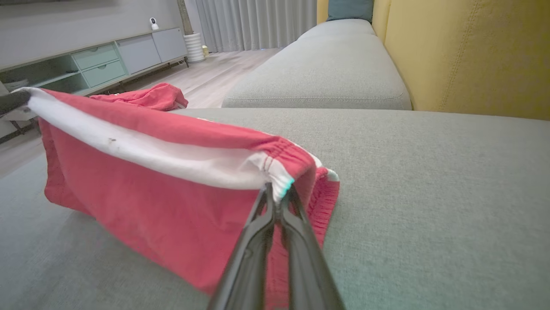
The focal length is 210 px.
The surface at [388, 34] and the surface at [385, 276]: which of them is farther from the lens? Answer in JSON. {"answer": "surface at [388, 34]"}
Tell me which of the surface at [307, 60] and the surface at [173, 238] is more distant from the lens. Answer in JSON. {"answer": "surface at [307, 60]"}
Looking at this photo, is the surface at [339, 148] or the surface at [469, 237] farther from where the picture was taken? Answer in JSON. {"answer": "surface at [339, 148]"}
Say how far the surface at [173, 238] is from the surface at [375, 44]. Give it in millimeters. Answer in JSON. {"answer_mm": 1178}
